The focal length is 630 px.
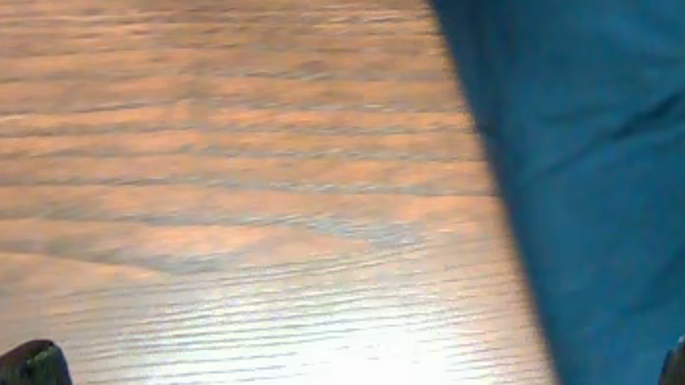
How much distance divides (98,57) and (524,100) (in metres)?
0.18

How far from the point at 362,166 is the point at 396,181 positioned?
0.01 meters

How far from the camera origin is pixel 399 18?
260 millimetres

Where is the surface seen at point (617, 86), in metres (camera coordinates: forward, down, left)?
(0.268, -0.046, -0.120)

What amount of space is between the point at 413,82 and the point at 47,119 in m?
0.15

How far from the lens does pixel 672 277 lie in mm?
278

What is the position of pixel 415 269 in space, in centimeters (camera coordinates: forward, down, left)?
(27.1, 3.2, -3.1)

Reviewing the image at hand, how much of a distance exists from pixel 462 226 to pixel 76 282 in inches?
6.30

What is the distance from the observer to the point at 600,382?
27.9cm

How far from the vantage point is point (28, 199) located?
0.845ft

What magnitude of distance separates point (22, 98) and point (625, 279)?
26.4 cm

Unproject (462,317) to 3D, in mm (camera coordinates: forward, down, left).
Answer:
(275, 54, -52)

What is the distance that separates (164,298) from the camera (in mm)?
265

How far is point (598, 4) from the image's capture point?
0.864 ft

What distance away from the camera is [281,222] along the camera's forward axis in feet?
0.87

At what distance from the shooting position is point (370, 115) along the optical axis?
0.26 metres

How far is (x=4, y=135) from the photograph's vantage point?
25.4 cm

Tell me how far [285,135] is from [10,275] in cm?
12.3
